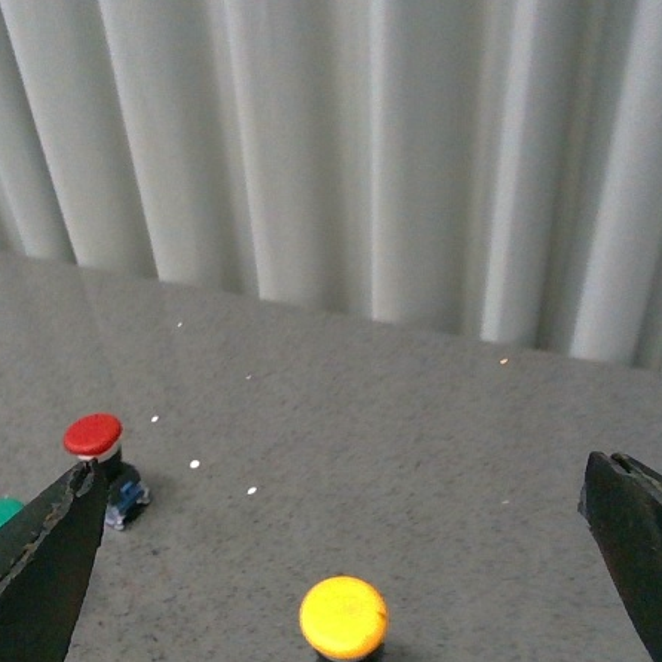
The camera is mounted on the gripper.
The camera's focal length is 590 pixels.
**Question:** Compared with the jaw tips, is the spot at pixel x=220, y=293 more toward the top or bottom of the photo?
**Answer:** top

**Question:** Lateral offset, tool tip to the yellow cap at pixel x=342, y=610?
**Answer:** right: 0.8 inches

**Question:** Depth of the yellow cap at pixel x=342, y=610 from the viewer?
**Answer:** 10.2 inches

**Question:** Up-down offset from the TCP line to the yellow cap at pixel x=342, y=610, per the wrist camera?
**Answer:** down: 6.4 inches

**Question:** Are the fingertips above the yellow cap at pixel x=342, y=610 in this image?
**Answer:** yes

